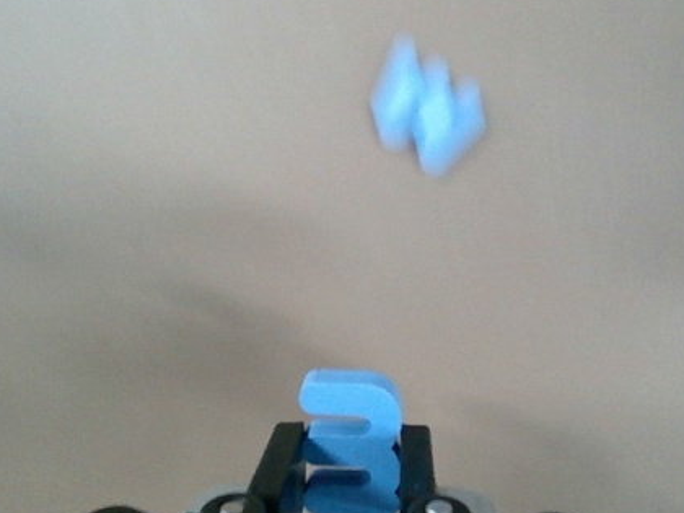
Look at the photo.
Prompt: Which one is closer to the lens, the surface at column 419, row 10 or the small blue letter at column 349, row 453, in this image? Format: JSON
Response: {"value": "small blue letter at column 349, row 453"}

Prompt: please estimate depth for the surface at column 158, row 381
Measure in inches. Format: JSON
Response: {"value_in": 10.9}

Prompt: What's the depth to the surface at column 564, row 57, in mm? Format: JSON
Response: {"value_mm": 239}

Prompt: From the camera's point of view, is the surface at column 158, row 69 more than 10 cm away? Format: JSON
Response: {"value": true}

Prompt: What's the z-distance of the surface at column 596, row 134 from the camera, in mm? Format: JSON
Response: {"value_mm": 240}

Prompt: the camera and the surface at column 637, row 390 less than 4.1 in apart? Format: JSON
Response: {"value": false}

